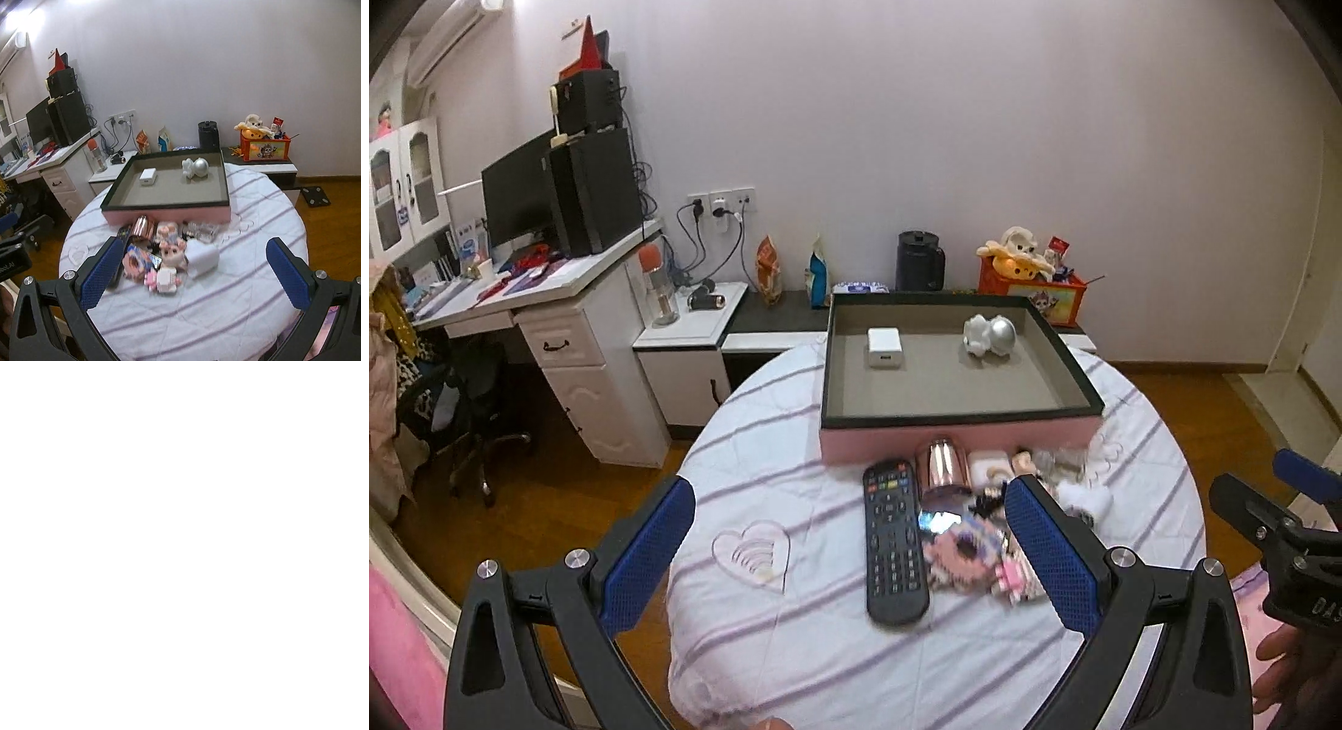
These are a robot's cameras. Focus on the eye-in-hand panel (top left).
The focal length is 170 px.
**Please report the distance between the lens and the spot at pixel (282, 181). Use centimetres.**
98.1 cm

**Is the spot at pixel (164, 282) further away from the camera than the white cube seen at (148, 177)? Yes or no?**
No

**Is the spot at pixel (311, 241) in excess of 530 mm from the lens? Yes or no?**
Yes

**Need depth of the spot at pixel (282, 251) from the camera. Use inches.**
3.1 in

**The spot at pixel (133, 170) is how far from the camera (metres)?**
0.534 m

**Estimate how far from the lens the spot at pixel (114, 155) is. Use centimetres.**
138.0 cm

